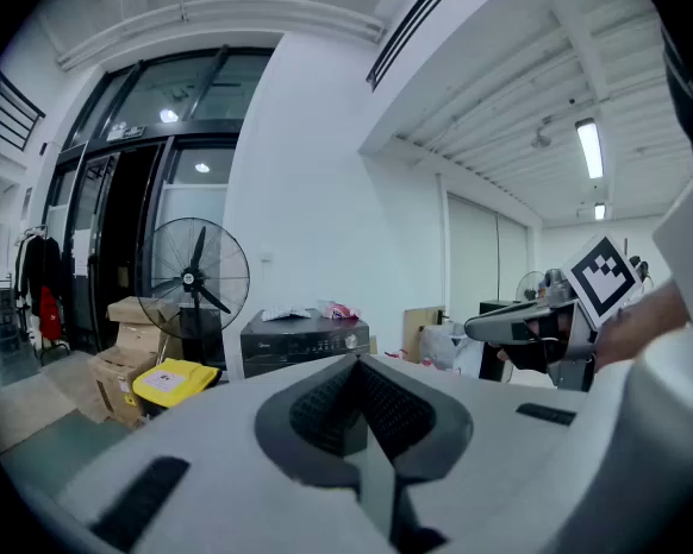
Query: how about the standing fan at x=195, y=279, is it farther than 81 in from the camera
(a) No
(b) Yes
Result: (a) No
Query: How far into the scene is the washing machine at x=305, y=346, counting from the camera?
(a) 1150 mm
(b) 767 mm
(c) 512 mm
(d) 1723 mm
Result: (b) 767 mm
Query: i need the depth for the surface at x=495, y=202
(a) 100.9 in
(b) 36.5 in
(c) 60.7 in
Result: (a) 100.9 in
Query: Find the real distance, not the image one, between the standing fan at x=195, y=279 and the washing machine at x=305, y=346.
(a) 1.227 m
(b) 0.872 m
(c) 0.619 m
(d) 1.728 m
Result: (b) 0.872 m
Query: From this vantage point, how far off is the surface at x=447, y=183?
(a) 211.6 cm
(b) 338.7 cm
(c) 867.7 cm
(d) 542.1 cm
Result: (a) 211.6 cm
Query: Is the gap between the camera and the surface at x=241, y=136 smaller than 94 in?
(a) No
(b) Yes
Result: (b) Yes
